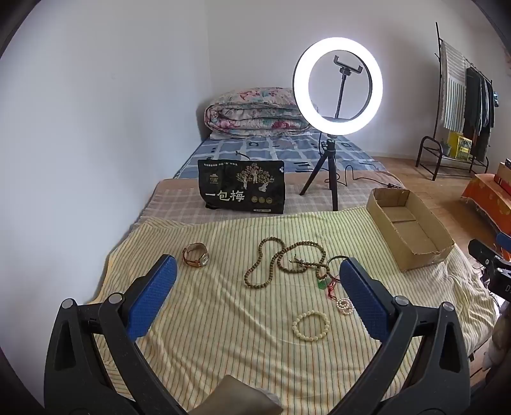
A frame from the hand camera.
<question>If the gripper picked up the yellow striped cloth located at <208, 319>, would it bring it closer to the camera or farther from the camera to place it at the black snack bag located at <241, 187>?</question>
<answer>Farther.</answer>
<question>On the screen, to get to the brown-strap watch, which vertical direction does the yellow striped cloth located at <208, 319> need to take?</question>
<answer>Up.</answer>
<question>Assess: is the black snack bag located at <241, 187> narrow enough for a finger spread of 6.8 cm? True or false?</question>
<answer>False.</answer>
